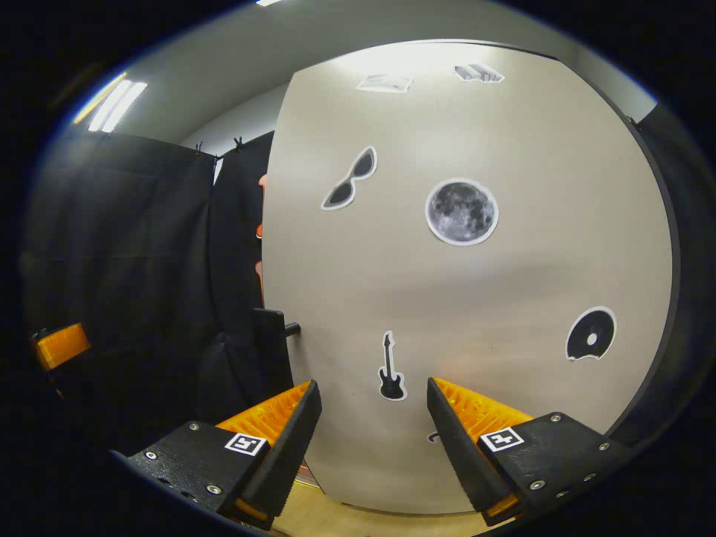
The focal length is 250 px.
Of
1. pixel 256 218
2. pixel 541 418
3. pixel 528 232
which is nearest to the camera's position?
pixel 541 418

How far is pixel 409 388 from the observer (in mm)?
139

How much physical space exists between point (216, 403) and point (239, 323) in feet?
1.798

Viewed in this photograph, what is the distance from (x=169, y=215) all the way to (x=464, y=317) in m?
1.229

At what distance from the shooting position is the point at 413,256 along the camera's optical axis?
143 mm

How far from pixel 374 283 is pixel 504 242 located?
0.086 metres

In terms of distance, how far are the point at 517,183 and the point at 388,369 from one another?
161 mm

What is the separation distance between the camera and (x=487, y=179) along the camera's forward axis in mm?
125

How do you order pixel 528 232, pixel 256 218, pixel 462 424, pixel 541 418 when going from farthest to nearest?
pixel 256 218
pixel 528 232
pixel 462 424
pixel 541 418

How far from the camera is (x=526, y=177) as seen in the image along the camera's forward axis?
0.114m

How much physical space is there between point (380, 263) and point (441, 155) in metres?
0.093

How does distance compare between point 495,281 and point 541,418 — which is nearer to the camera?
point 541,418

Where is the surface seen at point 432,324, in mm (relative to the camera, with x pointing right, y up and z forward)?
(45, -38, 136)

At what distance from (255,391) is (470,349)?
1.038m

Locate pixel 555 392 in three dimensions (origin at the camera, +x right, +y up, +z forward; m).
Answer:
(0.131, -0.094, 0.097)

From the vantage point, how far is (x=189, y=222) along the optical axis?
0.829 meters

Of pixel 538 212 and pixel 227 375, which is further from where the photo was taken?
pixel 227 375

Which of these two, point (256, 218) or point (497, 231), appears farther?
point (256, 218)

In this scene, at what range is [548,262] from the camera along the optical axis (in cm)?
11.0

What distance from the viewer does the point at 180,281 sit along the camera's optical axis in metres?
0.826

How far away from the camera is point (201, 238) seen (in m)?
0.813

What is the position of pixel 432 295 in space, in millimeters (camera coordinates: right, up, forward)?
(44, -18, 137)

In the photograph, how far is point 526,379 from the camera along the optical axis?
10.9 centimetres
